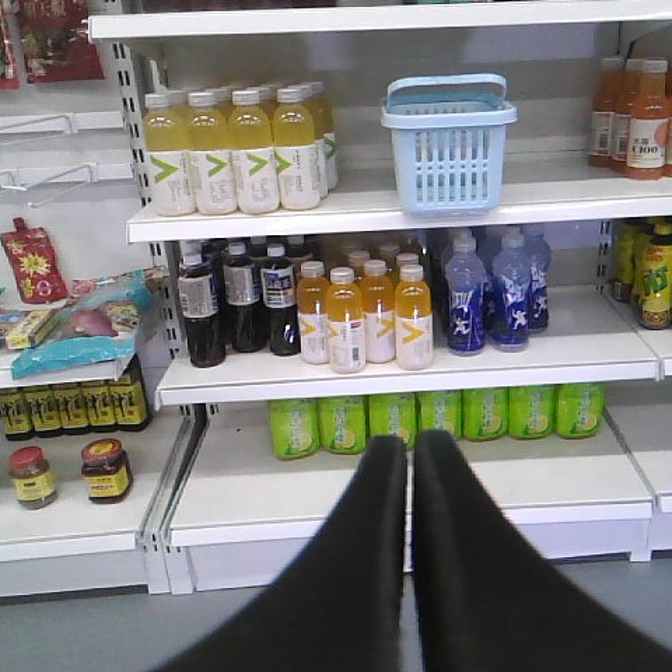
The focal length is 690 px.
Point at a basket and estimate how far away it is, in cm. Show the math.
Location: (448, 119)
Edge pixels: (392, 148), (504, 142)
Span in the image = sqrt((504 - 392)^2 + (148 - 142)^2) = 112 px
Physical span ≈ 16.6 cm
Distance = focal length * physical span / span in the image = 690 * 16.6 / 112 = 102.3 cm
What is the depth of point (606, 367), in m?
1.242
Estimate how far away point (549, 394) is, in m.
1.426
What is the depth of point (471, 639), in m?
0.062
